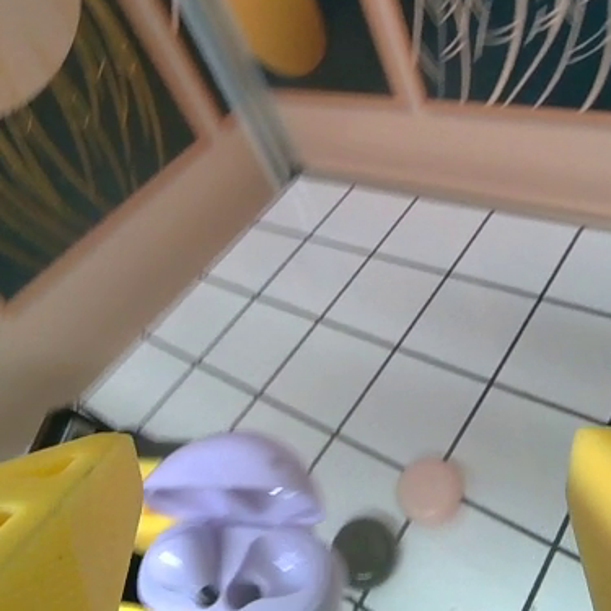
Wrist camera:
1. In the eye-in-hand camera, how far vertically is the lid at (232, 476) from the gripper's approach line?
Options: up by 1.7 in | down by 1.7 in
down by 1.7 in
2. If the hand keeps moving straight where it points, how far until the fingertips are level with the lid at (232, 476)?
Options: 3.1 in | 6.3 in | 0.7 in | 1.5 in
1.5 in
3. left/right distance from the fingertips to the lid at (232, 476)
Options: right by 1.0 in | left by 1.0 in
left by 1.0 in
